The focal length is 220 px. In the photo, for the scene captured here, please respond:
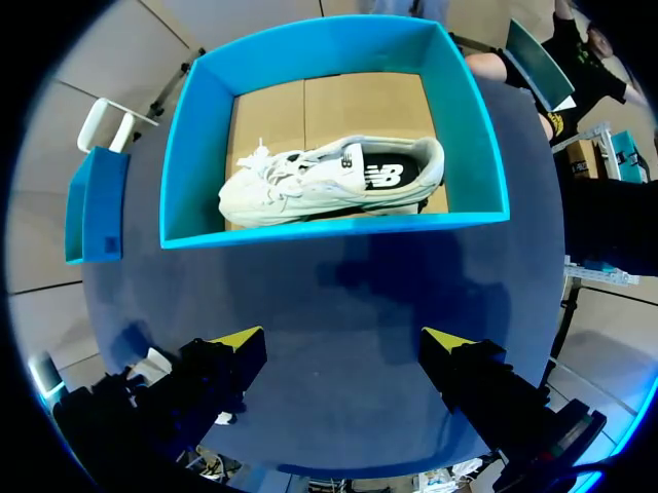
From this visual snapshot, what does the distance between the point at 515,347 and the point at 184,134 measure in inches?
26.21

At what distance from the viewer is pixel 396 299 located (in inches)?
12.20

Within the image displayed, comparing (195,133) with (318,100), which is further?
(318,100)

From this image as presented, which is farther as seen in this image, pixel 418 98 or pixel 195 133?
pixel 418 98

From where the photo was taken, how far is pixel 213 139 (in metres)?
0.269

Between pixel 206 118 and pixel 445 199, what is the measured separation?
39.6 cm

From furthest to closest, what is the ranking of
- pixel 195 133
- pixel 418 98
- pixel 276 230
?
pixel 418 98 → pixel 195 133 → pixel 276 230

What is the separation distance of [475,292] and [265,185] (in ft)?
1.119

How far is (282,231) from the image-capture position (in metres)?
0.173

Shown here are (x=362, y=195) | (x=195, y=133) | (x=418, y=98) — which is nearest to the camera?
(x=362, y=195)

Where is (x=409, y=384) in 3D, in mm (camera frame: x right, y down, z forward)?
(117, 231, 316)

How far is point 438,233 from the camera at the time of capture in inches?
11.82

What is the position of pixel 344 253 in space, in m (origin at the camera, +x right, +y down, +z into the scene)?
(0.003, 0.001, 0.311)

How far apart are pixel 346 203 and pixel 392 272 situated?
143mm

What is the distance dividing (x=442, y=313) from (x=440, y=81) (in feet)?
1.176

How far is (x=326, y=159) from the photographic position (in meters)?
0.211

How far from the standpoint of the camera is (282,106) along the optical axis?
11.83 inches

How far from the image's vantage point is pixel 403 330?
1.022ft

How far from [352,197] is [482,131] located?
163 mm

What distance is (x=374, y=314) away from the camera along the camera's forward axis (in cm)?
31.3

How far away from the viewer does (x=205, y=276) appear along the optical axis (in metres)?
0.331

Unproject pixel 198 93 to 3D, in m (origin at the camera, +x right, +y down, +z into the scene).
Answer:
(-0.219, -0.241, 0.205)
